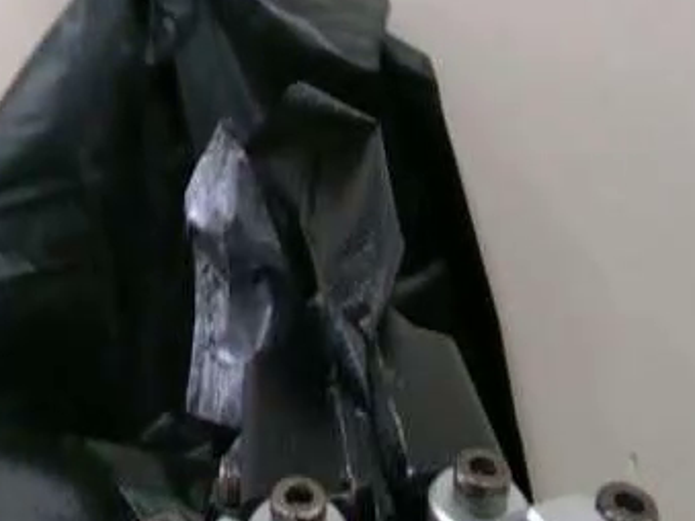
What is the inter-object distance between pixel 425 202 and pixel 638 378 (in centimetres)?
16.3

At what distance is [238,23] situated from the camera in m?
0.375

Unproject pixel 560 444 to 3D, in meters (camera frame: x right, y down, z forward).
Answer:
(0.126, 0.083, 0.414)

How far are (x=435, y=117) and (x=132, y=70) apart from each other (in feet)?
0.571

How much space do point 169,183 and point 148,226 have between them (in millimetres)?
22

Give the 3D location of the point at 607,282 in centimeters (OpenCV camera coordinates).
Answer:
(14.8, 1.0, 40.8)

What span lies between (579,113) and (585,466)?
0.507ft

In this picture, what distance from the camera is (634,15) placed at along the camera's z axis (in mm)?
401

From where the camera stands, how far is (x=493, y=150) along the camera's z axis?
0.413 meters

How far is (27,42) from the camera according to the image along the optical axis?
1.457 ft

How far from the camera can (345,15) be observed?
0.370 metres

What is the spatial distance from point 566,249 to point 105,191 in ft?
0.882

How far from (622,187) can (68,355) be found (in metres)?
0.325

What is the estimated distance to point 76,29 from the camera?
38.0 centimetres

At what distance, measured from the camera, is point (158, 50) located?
0.382m

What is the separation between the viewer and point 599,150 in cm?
40.6

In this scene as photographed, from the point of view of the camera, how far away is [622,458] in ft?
1.344

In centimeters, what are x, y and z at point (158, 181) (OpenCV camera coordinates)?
(-11.0, -3.5, 38.1)
